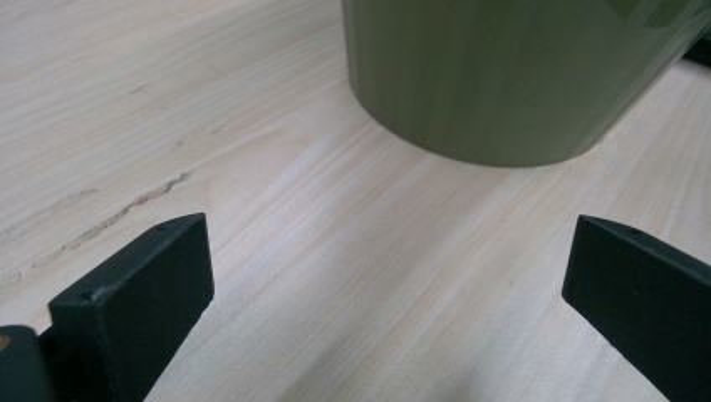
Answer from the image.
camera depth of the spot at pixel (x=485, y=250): 6.0 inches
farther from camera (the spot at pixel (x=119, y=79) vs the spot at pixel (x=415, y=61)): The spot at pixel (x=119, y=79)
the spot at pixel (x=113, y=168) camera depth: 7.0 inches
